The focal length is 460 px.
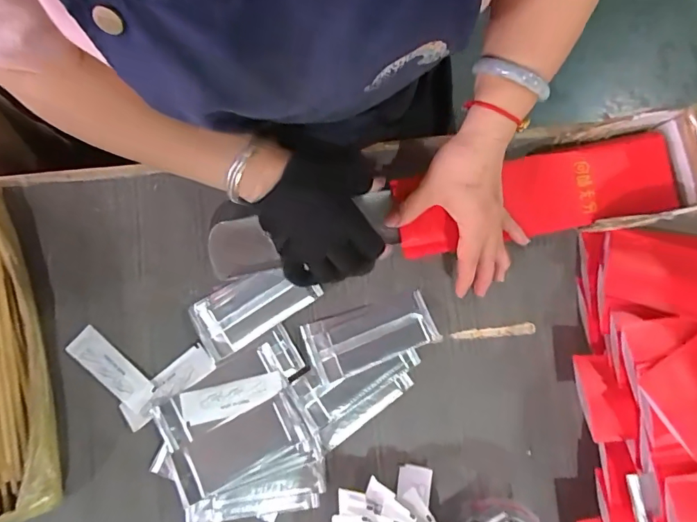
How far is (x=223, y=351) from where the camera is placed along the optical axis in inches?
17.62

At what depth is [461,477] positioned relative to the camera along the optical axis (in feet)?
1.497

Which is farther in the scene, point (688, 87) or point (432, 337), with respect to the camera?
point (688, 87)

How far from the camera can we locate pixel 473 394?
0.464 m

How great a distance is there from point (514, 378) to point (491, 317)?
64mm

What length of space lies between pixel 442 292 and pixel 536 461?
187 mm

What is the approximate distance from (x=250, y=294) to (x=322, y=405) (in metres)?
0.127

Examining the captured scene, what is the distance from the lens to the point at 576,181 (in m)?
0.461

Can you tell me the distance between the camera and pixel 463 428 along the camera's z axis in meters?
0.461

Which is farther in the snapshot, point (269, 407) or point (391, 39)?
point (269, 407)

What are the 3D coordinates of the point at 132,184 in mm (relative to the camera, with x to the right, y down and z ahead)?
(-219, -79, 461)

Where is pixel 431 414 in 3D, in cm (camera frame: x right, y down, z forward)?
(8.1, 15.0, 45.9)

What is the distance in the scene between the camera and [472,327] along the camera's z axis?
46.9 cm

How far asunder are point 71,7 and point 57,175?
0.895ft

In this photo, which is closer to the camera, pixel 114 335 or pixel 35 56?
pixel 35 56

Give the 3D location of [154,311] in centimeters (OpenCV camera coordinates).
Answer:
(-18.9, 4.9, 45.1)

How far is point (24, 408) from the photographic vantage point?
1.313 ft

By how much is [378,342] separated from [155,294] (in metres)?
0.225

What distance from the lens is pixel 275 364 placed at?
1.481 ft

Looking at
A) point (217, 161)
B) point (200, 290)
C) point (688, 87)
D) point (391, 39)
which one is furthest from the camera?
point (688, 87)

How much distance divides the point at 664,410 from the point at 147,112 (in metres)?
0.499

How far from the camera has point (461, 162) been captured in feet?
1.282

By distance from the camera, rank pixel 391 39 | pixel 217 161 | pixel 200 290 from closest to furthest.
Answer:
pixel 391 39 → pixel 217 161 → pixel 200 290
